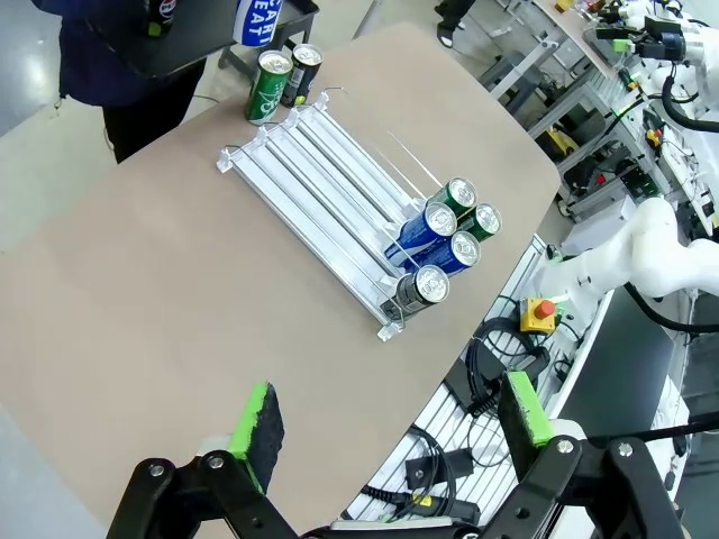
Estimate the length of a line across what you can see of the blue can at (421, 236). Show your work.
Real span ≈ 4.6 cm
Edge pixels: (409, 221), (429, 245)
Span in the image = √((429 - 409)² + (245 - 221)²) = 31 px
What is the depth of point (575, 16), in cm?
173.6
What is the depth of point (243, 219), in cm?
59.0
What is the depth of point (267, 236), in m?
0.60
